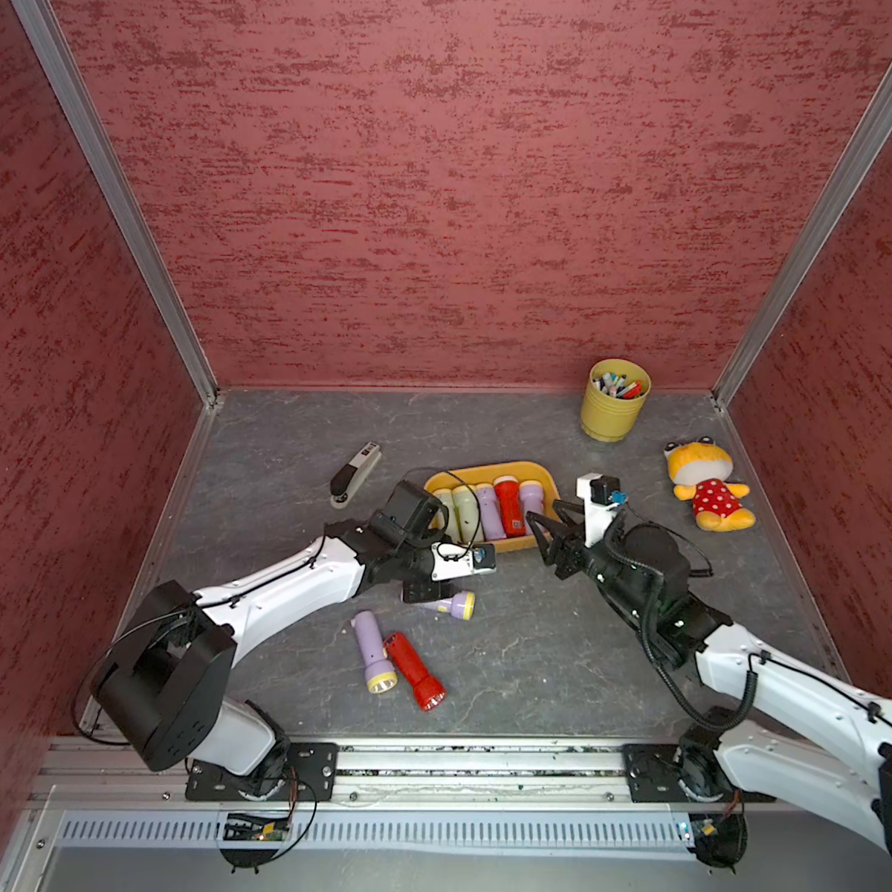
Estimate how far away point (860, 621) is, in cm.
87.0
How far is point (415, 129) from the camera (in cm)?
82.4
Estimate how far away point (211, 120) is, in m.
0.824
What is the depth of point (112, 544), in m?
0.919
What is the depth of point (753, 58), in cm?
76.1
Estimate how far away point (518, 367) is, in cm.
121.2
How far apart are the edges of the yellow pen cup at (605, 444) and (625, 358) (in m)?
0.176
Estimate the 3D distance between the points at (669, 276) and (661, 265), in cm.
2.8
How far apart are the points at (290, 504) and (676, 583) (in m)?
0.719
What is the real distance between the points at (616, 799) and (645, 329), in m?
0.849
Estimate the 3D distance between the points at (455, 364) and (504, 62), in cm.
58.1
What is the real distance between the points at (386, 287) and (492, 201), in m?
0.260
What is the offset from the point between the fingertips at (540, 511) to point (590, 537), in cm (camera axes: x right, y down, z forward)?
5.3, 2.6, -7.8
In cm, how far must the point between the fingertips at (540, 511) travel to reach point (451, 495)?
23.7
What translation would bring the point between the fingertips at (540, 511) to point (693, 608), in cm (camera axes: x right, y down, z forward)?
15.1, 9.4, -16.4
